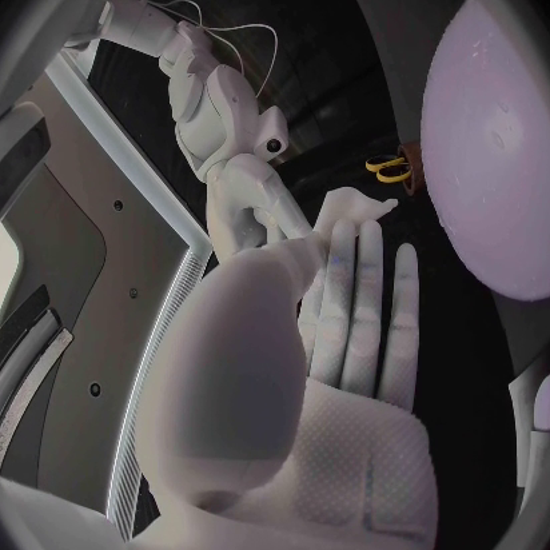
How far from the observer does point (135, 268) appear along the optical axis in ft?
3.53

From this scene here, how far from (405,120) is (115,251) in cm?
161.5

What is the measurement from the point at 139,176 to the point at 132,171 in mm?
71

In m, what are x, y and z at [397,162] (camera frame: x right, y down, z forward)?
(0.226, -0.171, 0.270)

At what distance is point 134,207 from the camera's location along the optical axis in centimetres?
110.8

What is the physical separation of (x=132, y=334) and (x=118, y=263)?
41.3 centimetres

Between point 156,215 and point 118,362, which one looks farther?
point 156,215

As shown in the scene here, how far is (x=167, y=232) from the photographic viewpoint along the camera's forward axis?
50.81 inches

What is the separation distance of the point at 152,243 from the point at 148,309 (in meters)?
0.40

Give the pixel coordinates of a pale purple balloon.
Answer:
[503,143]

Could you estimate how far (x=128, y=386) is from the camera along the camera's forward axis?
0.91m

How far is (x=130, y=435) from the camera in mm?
784

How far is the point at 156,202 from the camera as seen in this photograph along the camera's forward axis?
4.084 feet

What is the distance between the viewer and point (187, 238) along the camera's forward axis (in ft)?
4.56

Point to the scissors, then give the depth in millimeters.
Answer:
(390, 168), 271 millimeters

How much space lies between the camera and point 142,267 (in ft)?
3.65

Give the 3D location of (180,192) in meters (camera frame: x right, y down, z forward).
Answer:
(-0.810, -0.581, 1.392)

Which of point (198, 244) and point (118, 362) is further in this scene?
point (198, 244)
